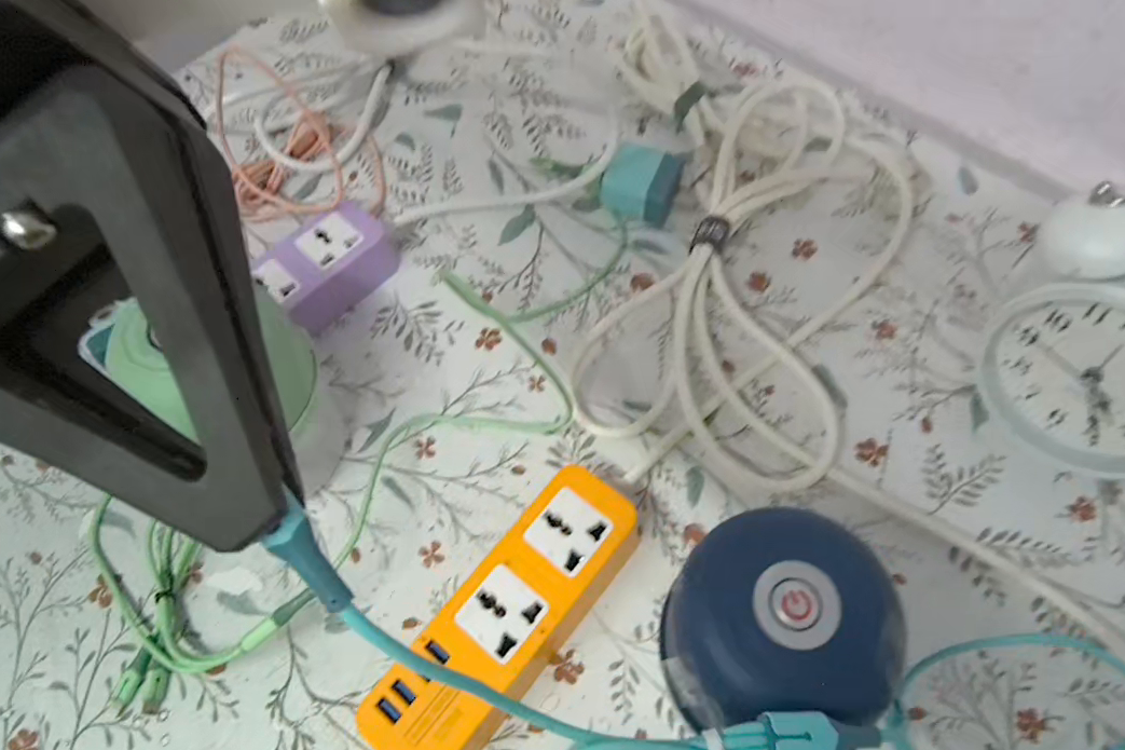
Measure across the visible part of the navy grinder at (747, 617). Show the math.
Physical size ≈ 8.3 cm
Edge pixels: (662, 620), (902, 613)
Size in pixels = √((902 - 662)² + (620 - 613)²) = 240 px
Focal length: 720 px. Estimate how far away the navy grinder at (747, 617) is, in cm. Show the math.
Distance from the camera = focal length · physical size / size in pixels = 720 · 8.3 / 240 = 24.9 cm
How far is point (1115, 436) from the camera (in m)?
0.356
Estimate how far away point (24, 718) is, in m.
0.367
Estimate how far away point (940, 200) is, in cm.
48.9
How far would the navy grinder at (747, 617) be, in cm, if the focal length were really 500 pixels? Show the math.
Distance from the camera = focal length · physical size / size in pixels = 500 · 8.3 / 240 = 17.3 cm
